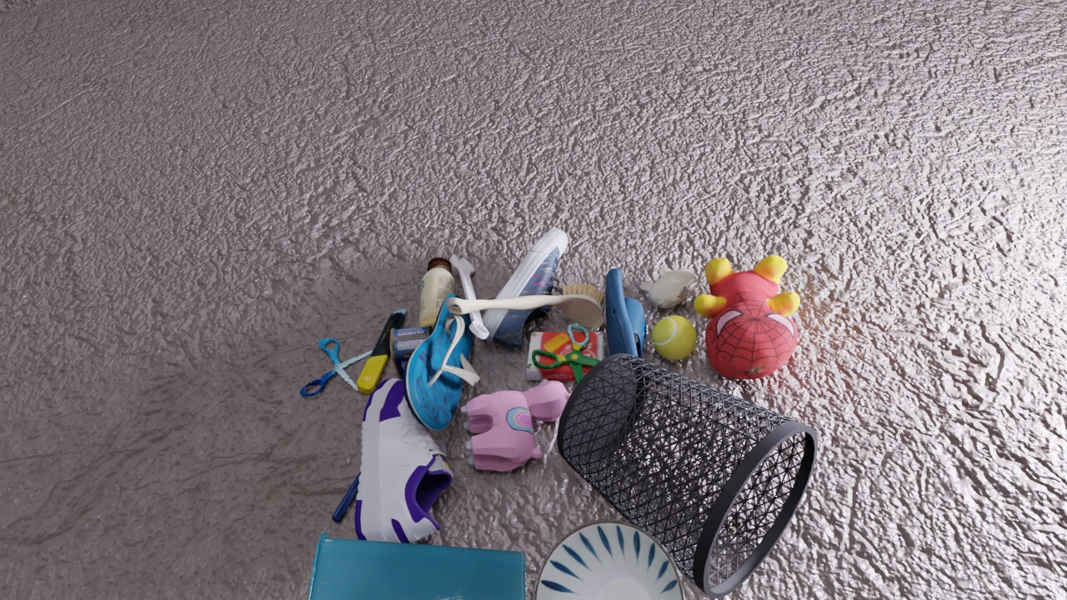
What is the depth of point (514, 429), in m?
1.019
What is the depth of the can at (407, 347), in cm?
113.2
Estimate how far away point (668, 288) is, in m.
1.174
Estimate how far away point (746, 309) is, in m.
1.062
